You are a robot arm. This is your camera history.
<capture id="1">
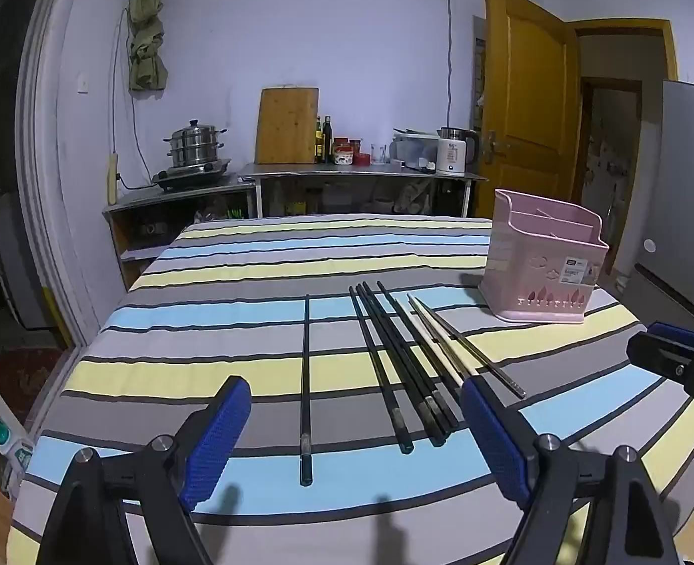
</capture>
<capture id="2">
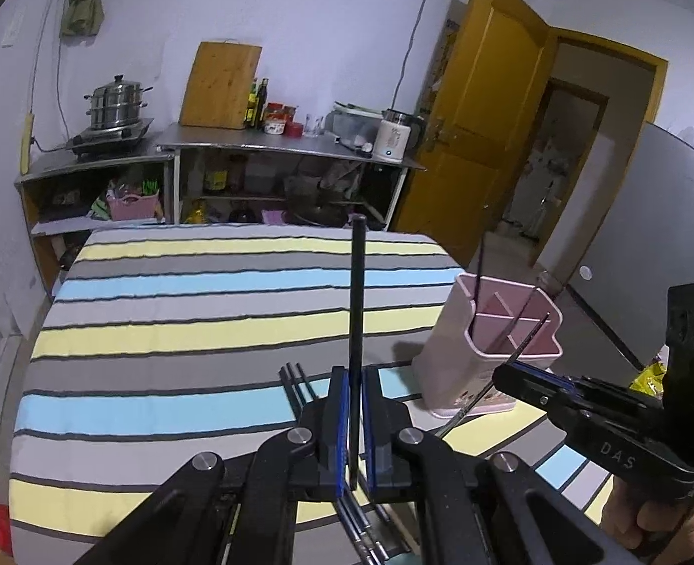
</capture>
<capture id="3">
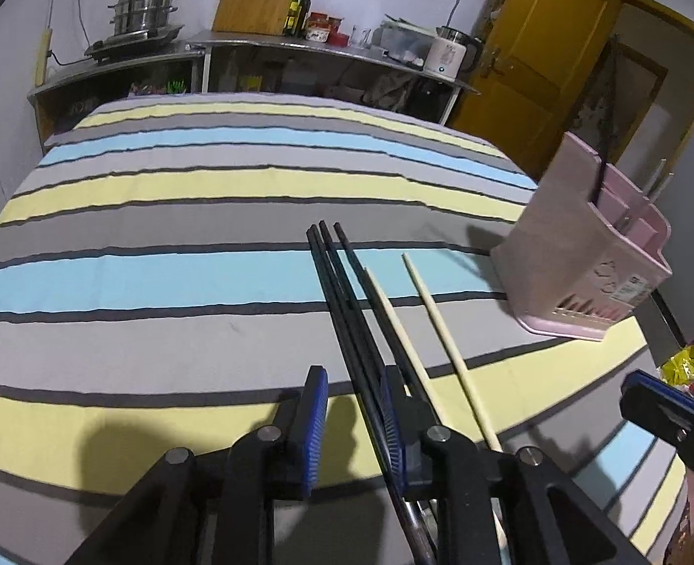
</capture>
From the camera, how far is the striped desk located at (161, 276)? 6.5 inches
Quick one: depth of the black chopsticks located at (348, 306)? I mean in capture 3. 7.4 inches
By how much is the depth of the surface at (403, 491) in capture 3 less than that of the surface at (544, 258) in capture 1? 8.9 inches
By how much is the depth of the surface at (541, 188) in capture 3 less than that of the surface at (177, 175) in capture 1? 36.2 inches
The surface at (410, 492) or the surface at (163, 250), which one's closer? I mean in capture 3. the surface at (410, 492)
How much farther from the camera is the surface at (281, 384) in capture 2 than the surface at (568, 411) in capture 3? 5.7 inches
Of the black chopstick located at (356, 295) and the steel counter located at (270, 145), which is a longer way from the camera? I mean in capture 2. the steel counter
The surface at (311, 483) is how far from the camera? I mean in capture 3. 2.8 inches
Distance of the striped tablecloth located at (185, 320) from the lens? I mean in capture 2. 13.7 inches
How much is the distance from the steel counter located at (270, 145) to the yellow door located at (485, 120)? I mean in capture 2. 46.9 inches
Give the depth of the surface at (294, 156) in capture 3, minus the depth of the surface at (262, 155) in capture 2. -43.3 inches
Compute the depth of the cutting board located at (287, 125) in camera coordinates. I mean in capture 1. 57.9 inches
